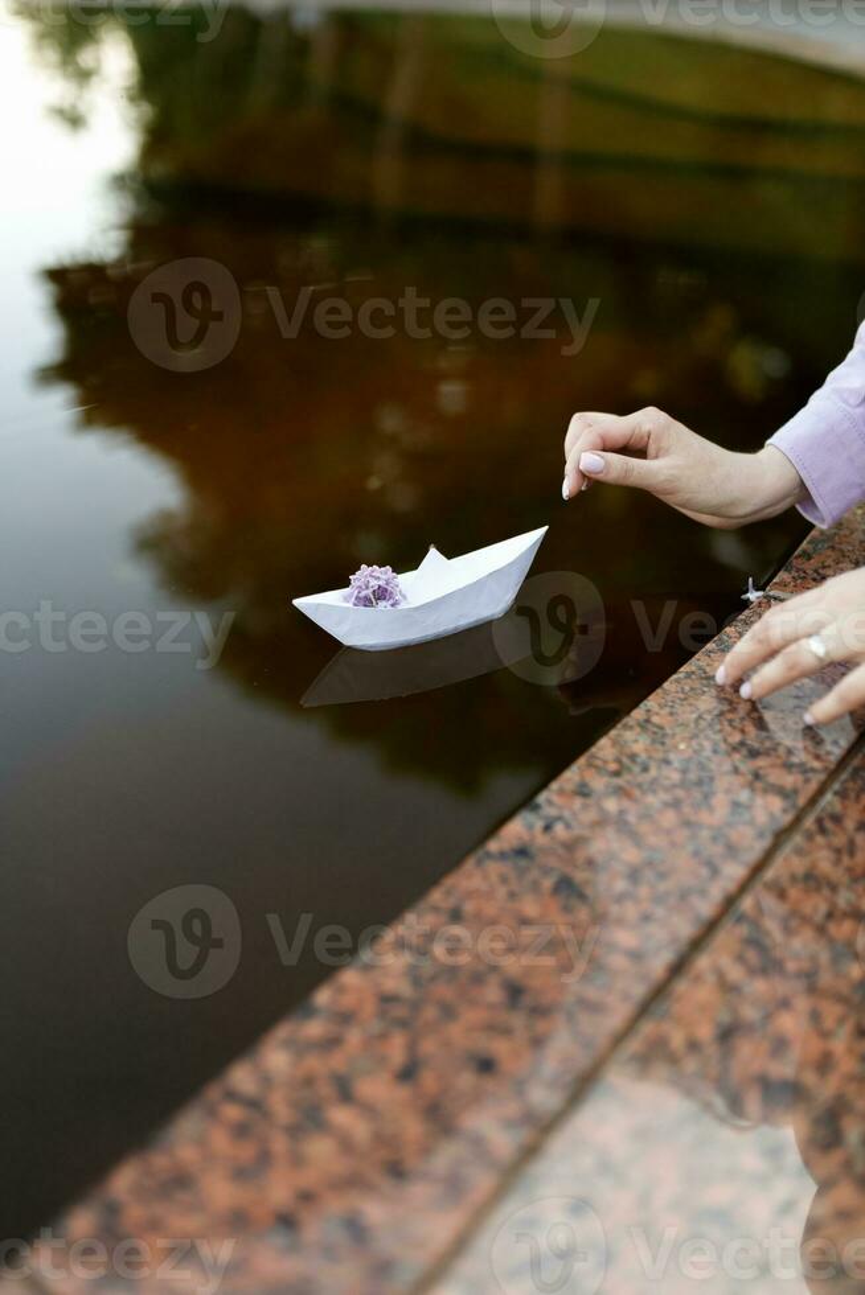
Work out how far the paper boat at x=431, y=597 is from the spot at pixel x=73, y=986.
Answer:
35.9 centimeters
Depth of the spot at pixel x=329, y=547 from the viewer?
Answer:
129.8 centimeters
the spot at pixel x=73, y=986 vs the paper boat at x=431, y=597, which is further away
Answer:
The paper boat at x=431, y=597
